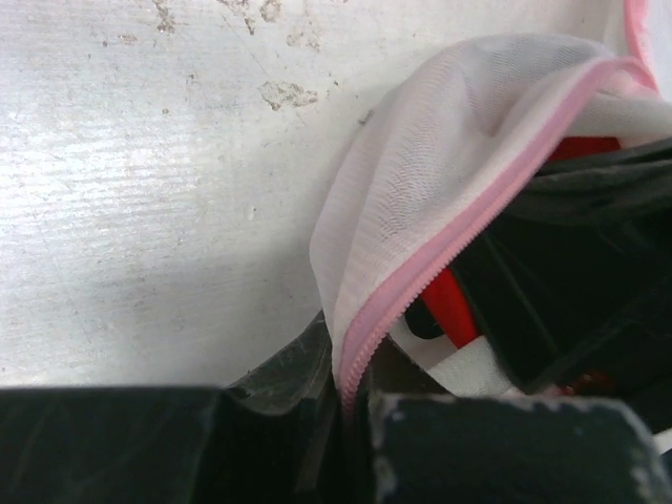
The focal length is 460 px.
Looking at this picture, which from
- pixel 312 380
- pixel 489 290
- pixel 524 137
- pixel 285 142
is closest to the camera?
pixel 312 380

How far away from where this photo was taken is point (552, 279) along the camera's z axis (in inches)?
4.80

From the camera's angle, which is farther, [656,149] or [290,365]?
[656,149]

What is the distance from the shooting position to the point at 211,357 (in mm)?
166

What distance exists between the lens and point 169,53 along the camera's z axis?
160 millimetres

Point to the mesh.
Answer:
(420,180)

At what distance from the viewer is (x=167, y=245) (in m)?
0.160

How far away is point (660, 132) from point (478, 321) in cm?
8.5

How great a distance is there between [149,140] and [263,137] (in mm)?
39

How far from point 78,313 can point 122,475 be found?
0.137 meters

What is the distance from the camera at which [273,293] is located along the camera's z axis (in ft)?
0.571

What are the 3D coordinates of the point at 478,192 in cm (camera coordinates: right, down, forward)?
(3.1, -1.3, 9.5)

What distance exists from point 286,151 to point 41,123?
0.078 metres

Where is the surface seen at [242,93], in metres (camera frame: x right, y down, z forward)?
(-0.034, -0.058, 0.169)

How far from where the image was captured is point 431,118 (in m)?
0.125

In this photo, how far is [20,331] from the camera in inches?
5.66

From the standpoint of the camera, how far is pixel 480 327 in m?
0.150

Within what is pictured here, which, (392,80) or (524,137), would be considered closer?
(524,137)
